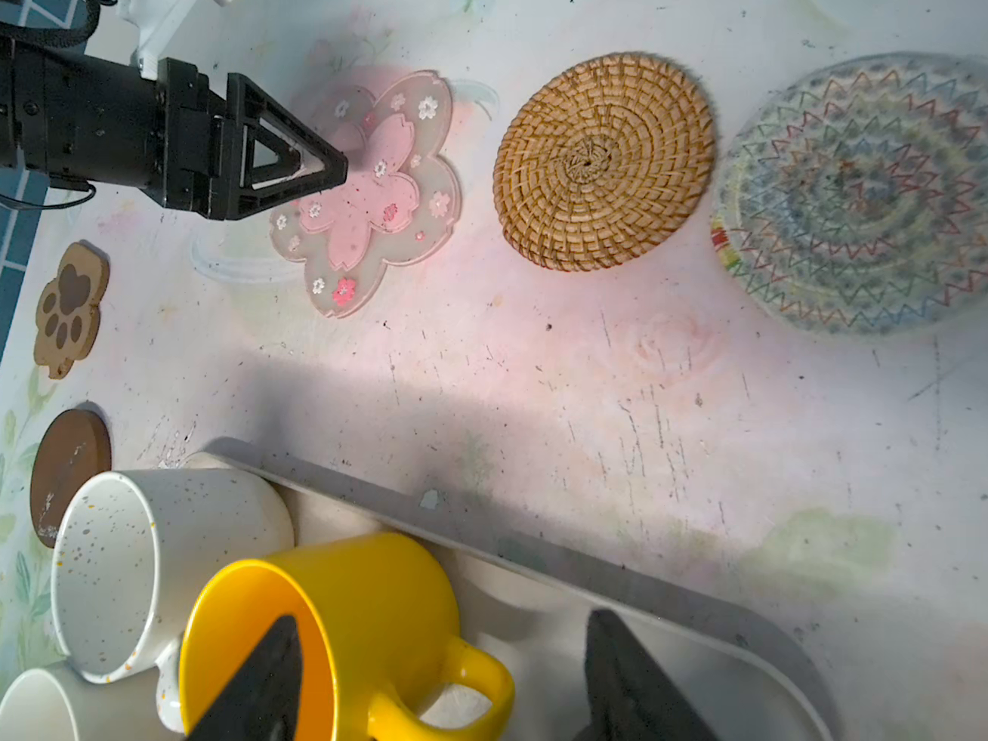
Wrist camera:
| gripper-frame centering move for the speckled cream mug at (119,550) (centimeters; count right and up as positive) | -17.9, -14.0 |
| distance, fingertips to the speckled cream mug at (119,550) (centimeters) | 27.0 |
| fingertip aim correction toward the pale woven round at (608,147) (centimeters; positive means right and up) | 8.8, 5.5 |
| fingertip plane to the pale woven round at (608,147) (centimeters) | 21.0 |
